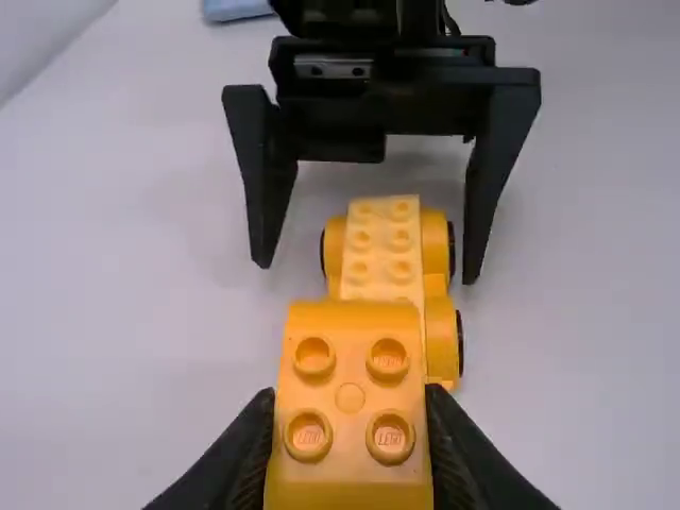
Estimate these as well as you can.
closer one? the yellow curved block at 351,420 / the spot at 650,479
the yellow curved block at 351,420
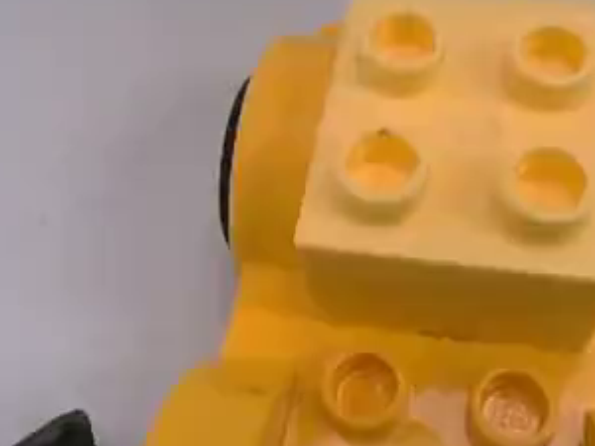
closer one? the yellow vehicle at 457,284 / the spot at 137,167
the yellow vehicle at 457,284
